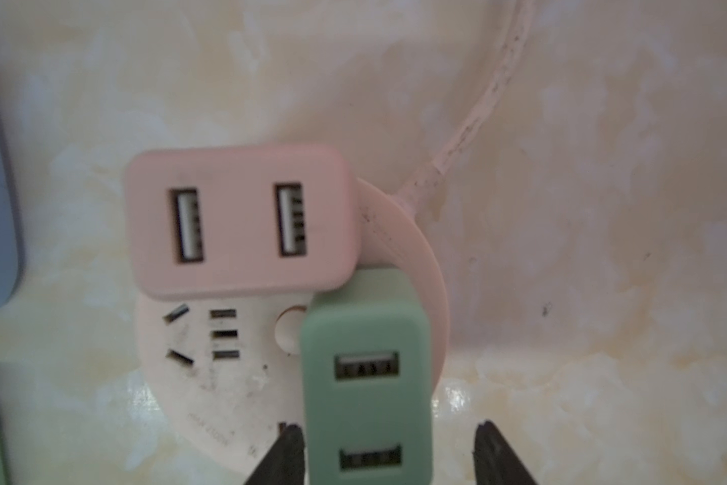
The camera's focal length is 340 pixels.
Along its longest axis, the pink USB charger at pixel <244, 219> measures 4.0 cm.
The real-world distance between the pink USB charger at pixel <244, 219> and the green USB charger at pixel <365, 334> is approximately 2.9 cm.
